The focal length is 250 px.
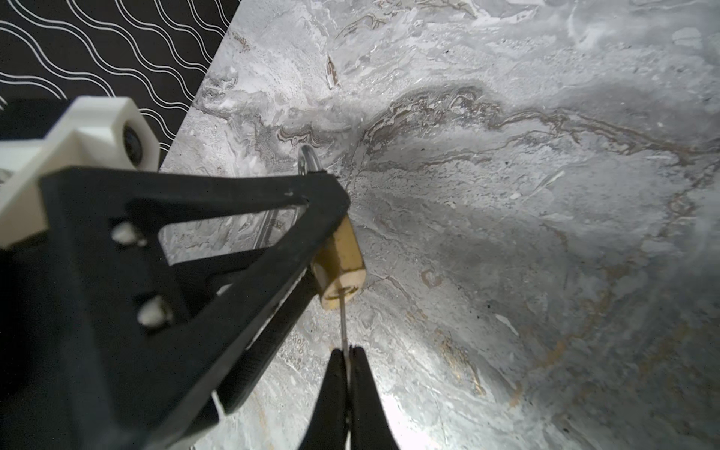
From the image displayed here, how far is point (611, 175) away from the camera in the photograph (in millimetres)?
152

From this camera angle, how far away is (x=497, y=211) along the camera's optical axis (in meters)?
0.175

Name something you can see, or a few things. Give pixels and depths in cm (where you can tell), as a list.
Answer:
- padlock (340, 264): 9.0 cm
- inserted key (342, 319)

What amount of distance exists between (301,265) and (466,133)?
0.599 ft

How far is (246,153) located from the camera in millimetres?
329

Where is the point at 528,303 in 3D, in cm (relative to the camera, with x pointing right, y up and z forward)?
(11.1, -4.9, 15.4)

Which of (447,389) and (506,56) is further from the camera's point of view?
(506,56)

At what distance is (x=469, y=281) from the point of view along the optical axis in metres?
0.172

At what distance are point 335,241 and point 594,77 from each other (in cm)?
21.3

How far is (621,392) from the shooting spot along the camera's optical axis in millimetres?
127

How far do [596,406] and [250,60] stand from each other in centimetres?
49.6

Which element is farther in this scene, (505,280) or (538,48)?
(538,48)

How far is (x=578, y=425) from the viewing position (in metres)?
0.131

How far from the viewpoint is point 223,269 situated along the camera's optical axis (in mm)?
122

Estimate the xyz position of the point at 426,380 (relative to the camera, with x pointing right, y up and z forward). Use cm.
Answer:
(5.3, -10.1, 16.7)

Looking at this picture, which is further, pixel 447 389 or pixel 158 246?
pixel 447 389

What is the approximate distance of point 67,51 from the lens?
359mm

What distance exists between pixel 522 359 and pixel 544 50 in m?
0.206
